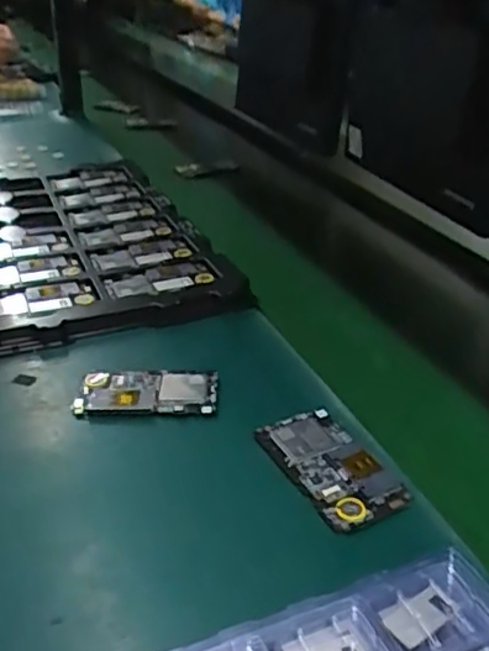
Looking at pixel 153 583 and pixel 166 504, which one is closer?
pixel 153 583

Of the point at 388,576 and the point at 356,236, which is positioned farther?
the point at 356,236

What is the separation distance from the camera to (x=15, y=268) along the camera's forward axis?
2.698ft

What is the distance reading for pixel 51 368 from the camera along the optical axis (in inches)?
26.31

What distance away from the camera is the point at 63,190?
42.48 inches

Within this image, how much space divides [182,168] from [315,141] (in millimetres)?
253

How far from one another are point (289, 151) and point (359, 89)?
231mm

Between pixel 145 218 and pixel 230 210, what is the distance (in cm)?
29.8

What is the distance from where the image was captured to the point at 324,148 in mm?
1180

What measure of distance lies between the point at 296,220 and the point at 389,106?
0.29m

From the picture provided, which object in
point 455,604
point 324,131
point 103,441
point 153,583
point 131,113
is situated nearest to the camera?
point 455,604

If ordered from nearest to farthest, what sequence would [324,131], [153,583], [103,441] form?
[153,583] → [103,441] → [324,131]

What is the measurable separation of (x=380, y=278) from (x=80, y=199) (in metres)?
0.55

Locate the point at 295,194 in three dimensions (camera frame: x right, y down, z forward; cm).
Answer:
(9.0, -23.0, 122.5)

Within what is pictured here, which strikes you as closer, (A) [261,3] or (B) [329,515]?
(B) [329,515]

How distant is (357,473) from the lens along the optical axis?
515mm

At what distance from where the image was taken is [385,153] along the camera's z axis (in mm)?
1063

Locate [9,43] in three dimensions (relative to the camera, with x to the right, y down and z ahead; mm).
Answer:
(-570, -681, 1671)

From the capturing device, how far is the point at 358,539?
472mm

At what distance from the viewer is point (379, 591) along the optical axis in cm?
39.4

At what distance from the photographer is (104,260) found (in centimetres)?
84.1

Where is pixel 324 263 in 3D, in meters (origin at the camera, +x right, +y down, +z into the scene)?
(0.148, -0.115, 1.296)

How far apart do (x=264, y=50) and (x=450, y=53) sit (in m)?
0.53
